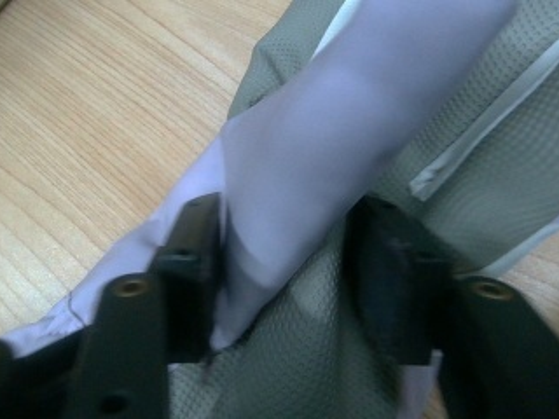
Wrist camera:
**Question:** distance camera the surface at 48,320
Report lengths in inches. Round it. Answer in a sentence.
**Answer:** In this image, the depth of the surface at 48,320 is roughly 4 in.

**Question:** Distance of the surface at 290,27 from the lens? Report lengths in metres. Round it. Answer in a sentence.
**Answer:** The range from the camera to the surface at 290,27 is 0.13 m.

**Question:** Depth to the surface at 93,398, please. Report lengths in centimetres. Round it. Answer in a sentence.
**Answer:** From the lens, the surface at 93,398 is about 4 cm away.

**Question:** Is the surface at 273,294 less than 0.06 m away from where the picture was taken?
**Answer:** nope

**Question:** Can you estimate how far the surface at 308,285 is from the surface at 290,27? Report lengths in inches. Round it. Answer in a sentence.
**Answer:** The surface at 308,285 lies at a distance from the surface at 290,27 of about 3 in.

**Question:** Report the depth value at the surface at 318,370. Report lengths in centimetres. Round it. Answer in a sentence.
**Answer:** The surface at 318,370 appears at a camera distance of 8 cm.

